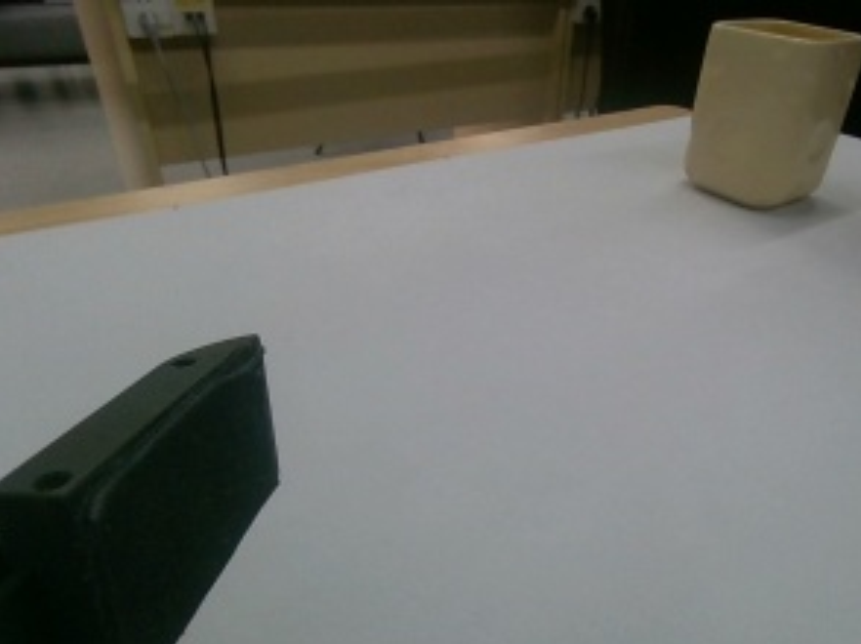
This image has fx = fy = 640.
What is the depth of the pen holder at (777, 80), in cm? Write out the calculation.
Physical size ≈ 9.6 cm
Edge pixels: (698, 99), (839, 127)
Apparent size = √((839 − 698)² + (127 − 99)²) = 144 px
Depth = focal length × physical size / apparent size = 640 × 9.6 / 144 = 42.7 cm
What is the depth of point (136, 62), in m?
1.299
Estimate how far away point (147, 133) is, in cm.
137.0
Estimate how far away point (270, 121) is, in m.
1.512
